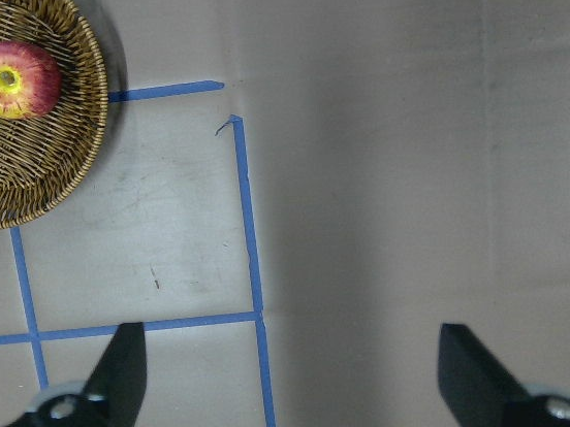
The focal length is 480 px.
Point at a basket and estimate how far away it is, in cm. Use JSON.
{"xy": [2, 173], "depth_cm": 47.3}
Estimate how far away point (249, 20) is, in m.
0.448
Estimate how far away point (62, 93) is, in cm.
45.6
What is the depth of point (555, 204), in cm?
47.0
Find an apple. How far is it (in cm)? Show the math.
Location: (16, 76)
Opposite edges: (16, 41), (16, 118)
Span in pixels = 118 - 41 = 77 px
Physical span ~ 6.3 cm
Distance from the camera = focal length * physical span / span in pixels = 480 * 6.3 / 77 = 39.3 cm
